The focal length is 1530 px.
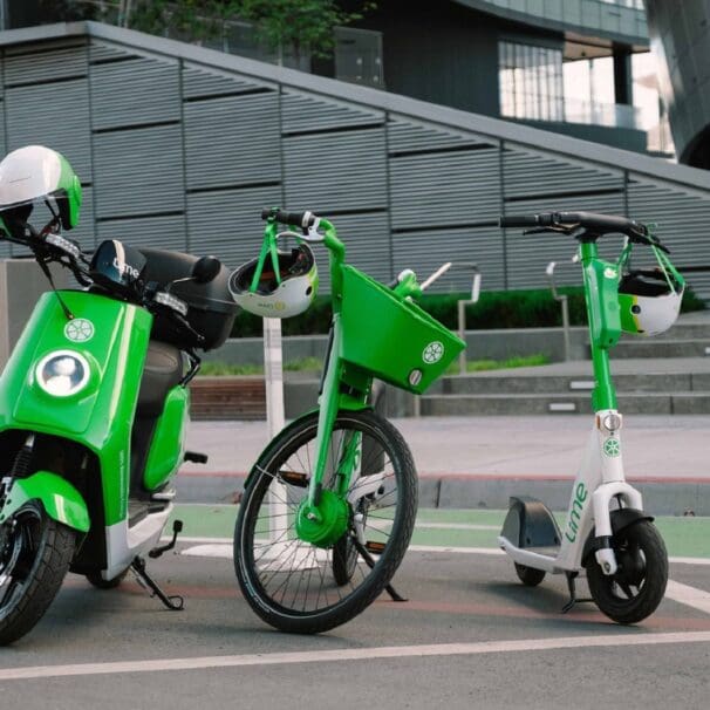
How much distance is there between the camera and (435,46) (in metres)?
39.2

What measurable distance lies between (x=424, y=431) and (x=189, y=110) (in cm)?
1365

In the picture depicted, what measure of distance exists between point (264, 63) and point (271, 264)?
2008cm

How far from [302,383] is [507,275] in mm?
8616

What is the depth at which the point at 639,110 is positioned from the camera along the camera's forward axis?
46094 mm

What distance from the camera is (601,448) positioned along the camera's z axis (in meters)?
5.17

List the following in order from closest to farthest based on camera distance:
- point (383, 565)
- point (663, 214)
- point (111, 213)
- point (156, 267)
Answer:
point (383, 565)
point (156, 267)
point (663, 214)
point (111, 213)

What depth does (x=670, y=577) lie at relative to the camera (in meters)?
6.14

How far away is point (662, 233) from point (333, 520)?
654 inches

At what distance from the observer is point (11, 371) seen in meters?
5.12

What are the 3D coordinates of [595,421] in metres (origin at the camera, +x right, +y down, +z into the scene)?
(0.82, 0.22, 5.20)

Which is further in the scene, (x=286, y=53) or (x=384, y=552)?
(x=286, y=53)

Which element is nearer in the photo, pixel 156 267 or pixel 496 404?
pixel 156 267

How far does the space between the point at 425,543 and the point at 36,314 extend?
282 cm

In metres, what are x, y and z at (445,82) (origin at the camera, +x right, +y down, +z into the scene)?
(2.36, -7.09, 39.78)

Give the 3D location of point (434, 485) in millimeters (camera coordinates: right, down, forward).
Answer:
(481, 794, 9289)

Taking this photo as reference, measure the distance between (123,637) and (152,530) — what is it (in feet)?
1.40

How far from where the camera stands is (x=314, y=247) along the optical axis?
79.8ft

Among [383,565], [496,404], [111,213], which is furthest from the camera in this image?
[111,213]

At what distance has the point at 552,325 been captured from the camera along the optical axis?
62.8 feet

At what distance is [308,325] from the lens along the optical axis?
20688 mm

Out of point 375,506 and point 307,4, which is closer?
point 375,506

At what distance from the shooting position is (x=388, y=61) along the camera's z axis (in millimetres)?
39250
